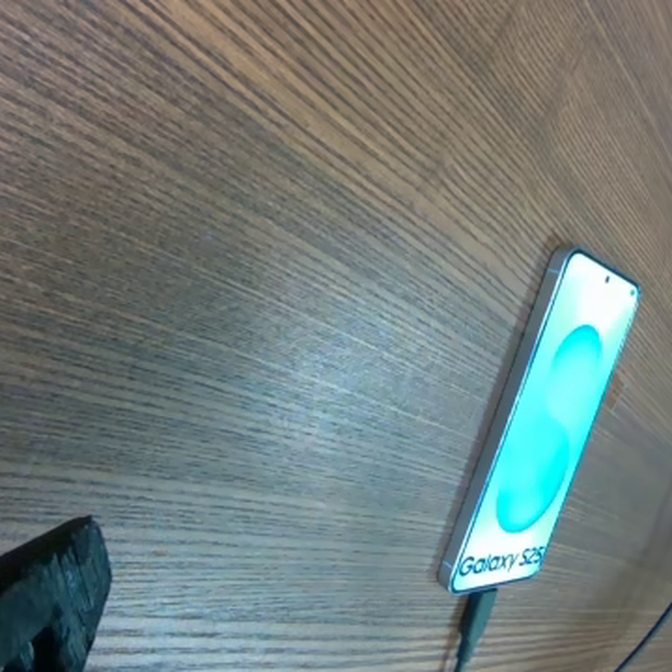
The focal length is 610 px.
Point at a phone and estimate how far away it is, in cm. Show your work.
Position in the image: (585, 308)
Edges: (482, 588), (600, 264)
Size in the image = sqrt((600 - 482)**2 + (588 - 264)**2) = 345 px
Actual size ~ 14.5 cm
Depth = focal length * actual size / size in the image = 610 * 14.5 / 345 = 25.6 cm
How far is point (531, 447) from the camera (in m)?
0.250
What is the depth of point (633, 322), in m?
0.305
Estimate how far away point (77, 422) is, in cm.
12.6
